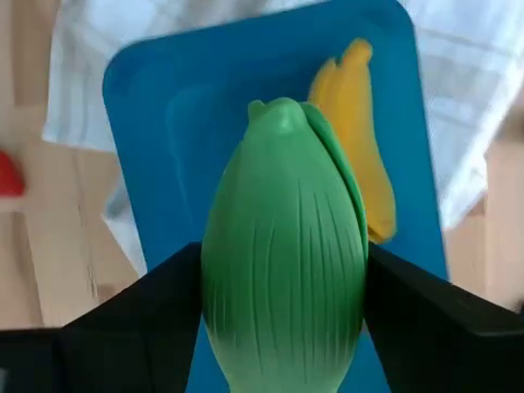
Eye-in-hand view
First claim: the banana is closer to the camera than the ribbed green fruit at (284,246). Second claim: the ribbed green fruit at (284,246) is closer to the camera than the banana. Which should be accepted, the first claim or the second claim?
the second claim
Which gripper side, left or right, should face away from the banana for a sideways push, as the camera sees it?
left
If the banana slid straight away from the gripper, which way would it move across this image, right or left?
right
